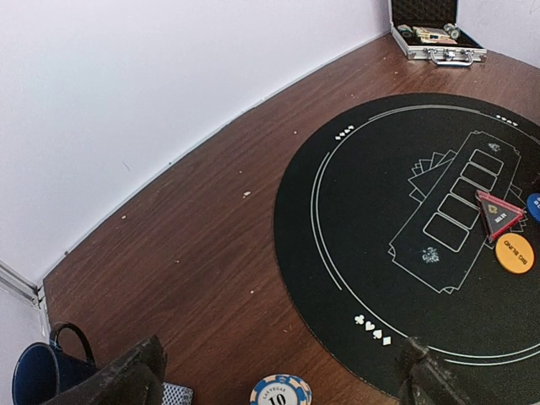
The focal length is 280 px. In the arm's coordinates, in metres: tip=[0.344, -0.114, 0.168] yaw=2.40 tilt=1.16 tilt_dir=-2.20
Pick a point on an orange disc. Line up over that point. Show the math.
Orange disc: at (515, 252)
Where the gripper would land: (325, 392)
Error right in the picture ≈ 0.217 m
Error up in the picture ≈ 0.097 m
Picture right, in the arm's axes = (cos(yaw), sin(yaw)) = (cos(2.40), sin(2.40)) = (-0.737, 0.675)
Picture up, in the arm's axes = (-sin(yaw), cos(yaw)) = (-0.675, -0.737)
Move = error right × picture right + error up × picture up = 0.217 × (-0.737, 0.675) + 0.097 × (-0.675, -0.737) = (-0.225, 0.075) m
Goal = tip + move = (0.344, -0.114) + (-0.225, 0.075) = (0.119, -0.039) m
Distance to move = √((-0.225)² + 0.075²) = 0.237 m
Lined up to begin with (within 0.02 m)? 0.237 ≥ 0.02, so no
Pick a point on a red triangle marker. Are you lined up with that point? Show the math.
Red triangle marker: at (501, 215)
Where the gripper would land: (325, 392)
Error right in the picture ≈ 0.221 m
Error up in the picture ≈ 0.145 m
Picture right, in the arm's axes = (cos(yaw), sin(yaw)) = (cos(2.40), sin(2.40)) = (-0.737, 0.675)
Picture up, in the arm's axes = (-sin(yaw), cos(yaw)) = (-0.675, -0.737)
Move = error right × picture right + error up × picture up = 0.221 × (-0.737, 0.675) + 0.145 × (-0.675, -0.737) = (-0.261, 0.042) m
Goal = tip + move = (0.344, -0.114) + (-0.261, 0.042) = (0.083, -0.072) m
Distance to move = √((-0.261)² + 0.042²) = 0.264 m
Lined up (within 0.02 m)? 0.264 ≥ 0.02, so no
